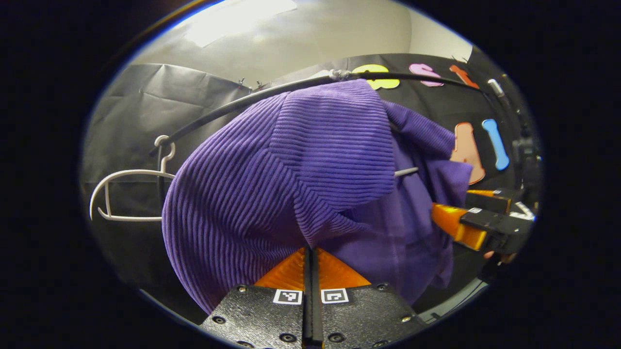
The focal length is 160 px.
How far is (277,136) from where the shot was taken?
0.288 ft

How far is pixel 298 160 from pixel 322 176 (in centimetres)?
1.8

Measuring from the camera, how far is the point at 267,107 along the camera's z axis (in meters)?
0.094

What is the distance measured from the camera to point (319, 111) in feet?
0.316

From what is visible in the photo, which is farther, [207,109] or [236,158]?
[207,109]

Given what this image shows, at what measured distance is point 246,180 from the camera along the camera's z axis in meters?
0.090

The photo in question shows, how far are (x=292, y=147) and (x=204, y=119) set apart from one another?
0.669 feet

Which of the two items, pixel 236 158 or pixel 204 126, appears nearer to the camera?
pixel 236 158

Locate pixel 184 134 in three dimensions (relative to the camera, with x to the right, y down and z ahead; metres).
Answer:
(-0.222, -0.088, 0.198)

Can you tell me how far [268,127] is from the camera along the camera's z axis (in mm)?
91

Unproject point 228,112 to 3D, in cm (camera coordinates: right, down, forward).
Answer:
(-12.4, -11.2, 19.3)

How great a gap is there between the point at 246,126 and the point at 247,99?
5.41 inches

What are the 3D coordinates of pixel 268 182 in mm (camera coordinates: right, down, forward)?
(-25, 3, 91)

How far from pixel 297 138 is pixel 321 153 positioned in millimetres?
18

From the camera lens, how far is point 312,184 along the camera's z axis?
94 millimetres

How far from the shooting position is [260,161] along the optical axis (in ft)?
0.291

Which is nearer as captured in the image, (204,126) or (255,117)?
(255,117)

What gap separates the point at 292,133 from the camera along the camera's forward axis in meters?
0.091

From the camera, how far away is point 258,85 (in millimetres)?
867

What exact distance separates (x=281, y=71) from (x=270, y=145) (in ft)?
3.675

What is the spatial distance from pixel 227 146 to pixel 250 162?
19mm
